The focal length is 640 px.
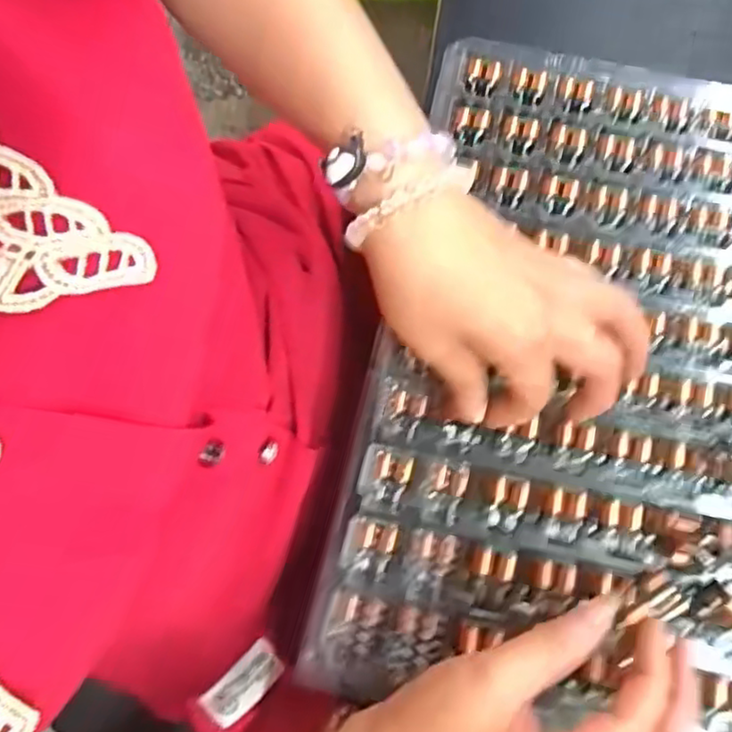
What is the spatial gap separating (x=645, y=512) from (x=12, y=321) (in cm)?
26.3

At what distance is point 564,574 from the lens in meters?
0.305

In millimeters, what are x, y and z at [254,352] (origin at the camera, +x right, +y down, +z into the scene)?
(-46, -9, 307)

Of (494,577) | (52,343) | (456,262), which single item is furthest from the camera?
(494,577)

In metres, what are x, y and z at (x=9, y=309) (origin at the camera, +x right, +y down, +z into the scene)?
(-0.090, -0.017, 0.189)

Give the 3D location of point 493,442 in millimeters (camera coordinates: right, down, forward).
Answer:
(64, 36, 315)

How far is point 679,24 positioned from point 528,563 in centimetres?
34.0

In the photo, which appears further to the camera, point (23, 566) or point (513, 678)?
point (513, 678)

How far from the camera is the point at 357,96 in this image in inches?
9.95

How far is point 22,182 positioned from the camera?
180 millimetres

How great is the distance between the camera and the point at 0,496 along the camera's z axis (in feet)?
0.654

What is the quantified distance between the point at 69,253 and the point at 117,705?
26.2 cm

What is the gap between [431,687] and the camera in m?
0.263

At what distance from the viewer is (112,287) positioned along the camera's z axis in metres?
0.202

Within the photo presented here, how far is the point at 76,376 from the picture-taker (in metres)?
0.205

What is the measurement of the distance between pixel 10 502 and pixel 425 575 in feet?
0.611

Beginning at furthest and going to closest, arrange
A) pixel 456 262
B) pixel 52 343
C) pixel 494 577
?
pixel 494 577 > pixel 456 262 > pixel 52 343

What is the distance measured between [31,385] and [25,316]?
20 millimetres

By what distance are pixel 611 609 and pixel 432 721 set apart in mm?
77

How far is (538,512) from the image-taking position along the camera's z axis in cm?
31.0

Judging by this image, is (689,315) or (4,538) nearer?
(4,538)

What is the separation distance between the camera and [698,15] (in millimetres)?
360
